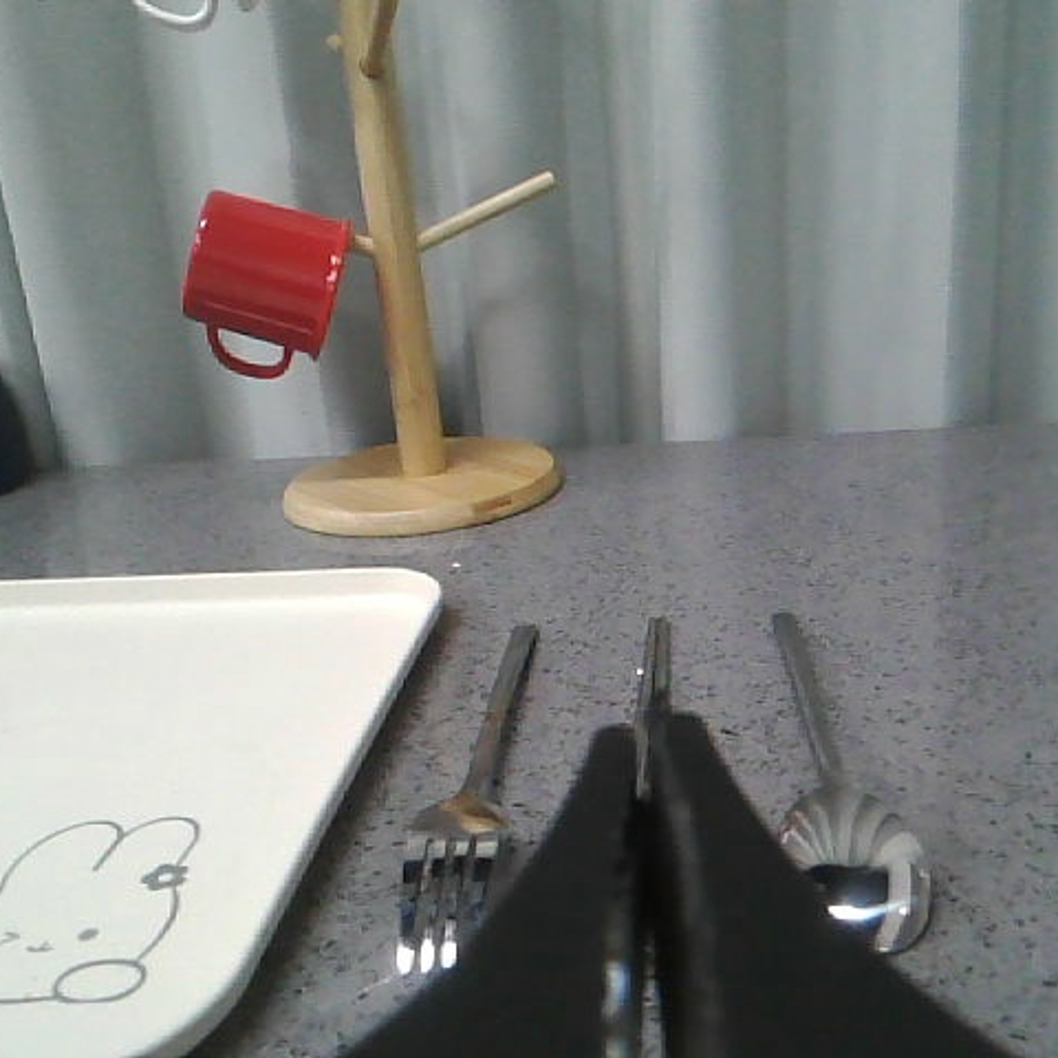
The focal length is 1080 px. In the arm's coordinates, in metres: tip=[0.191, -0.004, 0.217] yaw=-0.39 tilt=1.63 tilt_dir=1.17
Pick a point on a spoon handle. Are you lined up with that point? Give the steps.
Spoon handle: at (785, 629)
Going straight down, the gripper lands: below the image
Gap right in the image ≈ 0.046 m
Gap up in the image ≈ 0.276 m
Image right, in the arm's axes = (cos(yaw), sin(yaw)) = (cos(-0.39), sin(-0.39)) = (0.925, -0.380)
Image up, in the arm's axes = (-sin(yaw), cos(yaw)) = (0.380, 0.925)
Move = gap right × image right + gap up × image up = 0.046 × (0.925, -0.380) + 0.276 × (0.380, 0.925) = (0.147, 0.238) m
New position = tip + move = (0.191, -0.004) + (0.147, 0.238) = (0.338, 0.234) m
Distance to move = √(0.147² + 0.238²) = 0.280 m
Lined up (within 0.02 m)? 0.280 ≥ 0.02, so no
